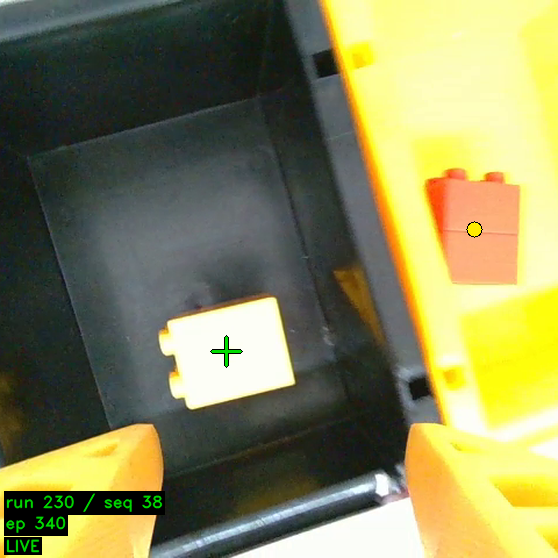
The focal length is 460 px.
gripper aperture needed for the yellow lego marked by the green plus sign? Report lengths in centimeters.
3.9
